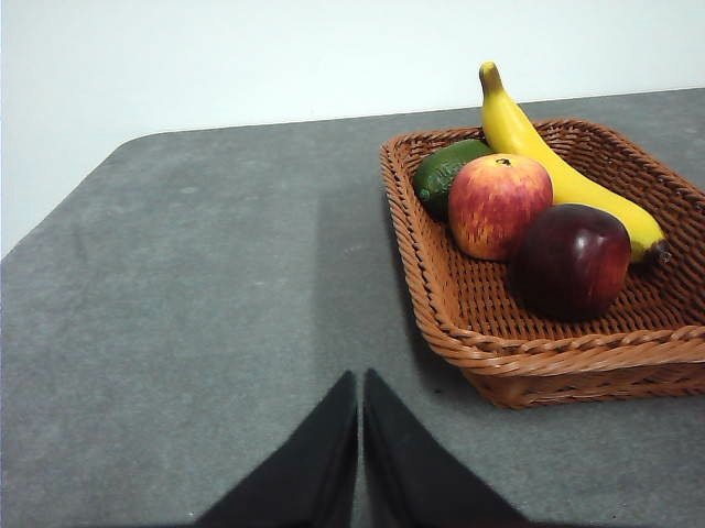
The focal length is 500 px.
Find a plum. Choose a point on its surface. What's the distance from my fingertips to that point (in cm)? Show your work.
Where the fingertips would meet: at (364, 384), depth ~ 12.3 cm
Plum: at (573, 262), depth ~ 26.6 cm
Ahead = object depth - fingertip depth = 26.6 - 12.3 = 14.3 cm
Right of the fingertips ~ 11.2 cm
Down from the fingertips ~ -3.1 cm
Straight-line distance = sqrt(ahead**2 + right**2 + down**2) = sqrt(14.3**2 + 11.2**2 + (-3.1)**2) = 18.4 cm
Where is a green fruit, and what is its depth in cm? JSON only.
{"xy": [446, 174], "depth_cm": 38.0}
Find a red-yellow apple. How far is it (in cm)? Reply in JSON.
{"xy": [498, 205], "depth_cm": 31.8}
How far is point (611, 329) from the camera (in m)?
0.292
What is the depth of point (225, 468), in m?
0.240
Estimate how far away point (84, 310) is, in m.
0.354
